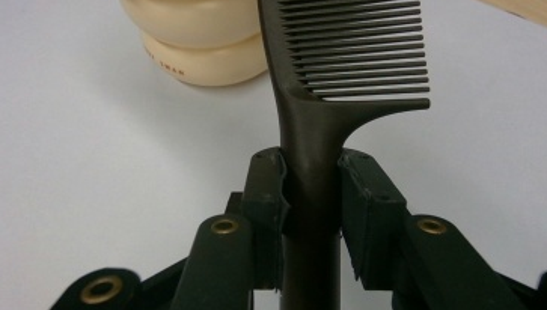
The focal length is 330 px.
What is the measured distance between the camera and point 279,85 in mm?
100

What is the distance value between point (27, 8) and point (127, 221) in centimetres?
21.5

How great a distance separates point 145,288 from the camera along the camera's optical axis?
6.3 cm

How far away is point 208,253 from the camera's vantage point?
0.204 ft

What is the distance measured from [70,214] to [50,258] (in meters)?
0.02

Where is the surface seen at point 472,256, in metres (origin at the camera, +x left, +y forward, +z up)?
(-0.037, 0.059, -0.019)

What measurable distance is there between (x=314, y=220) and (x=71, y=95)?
202 mm

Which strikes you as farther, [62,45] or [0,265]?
[62,45]

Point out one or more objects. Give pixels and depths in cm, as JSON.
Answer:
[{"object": "comb", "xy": [341, 44], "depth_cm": 9.9}]

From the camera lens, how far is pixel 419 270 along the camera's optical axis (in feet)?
0.20

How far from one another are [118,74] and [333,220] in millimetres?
196

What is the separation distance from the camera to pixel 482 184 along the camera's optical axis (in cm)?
17.2

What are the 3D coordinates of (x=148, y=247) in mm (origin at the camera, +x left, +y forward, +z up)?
(64, 169, -47)

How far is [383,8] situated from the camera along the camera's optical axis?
9.8cm

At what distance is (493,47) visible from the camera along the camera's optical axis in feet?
0.70

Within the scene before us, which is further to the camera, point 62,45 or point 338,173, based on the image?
point 62,45

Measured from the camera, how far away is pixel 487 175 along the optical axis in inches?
6.84

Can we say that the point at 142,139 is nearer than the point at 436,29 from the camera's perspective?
Yes
